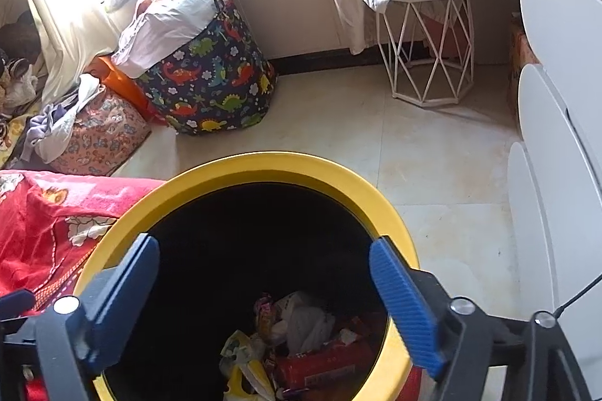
Given the location of the yellow-rimmed round bin at (241, 227), what camera-frame translation (left/right, up/down, forward/back) would bring the patterned laundry basket at (215, 82) to it? I need it in inches.
=> 6 inches to the right; 14 inches down; 34 inches back
Does the patterned laundry basket at (215, 82) have a width below 14 inches? Yes or no?
=> no
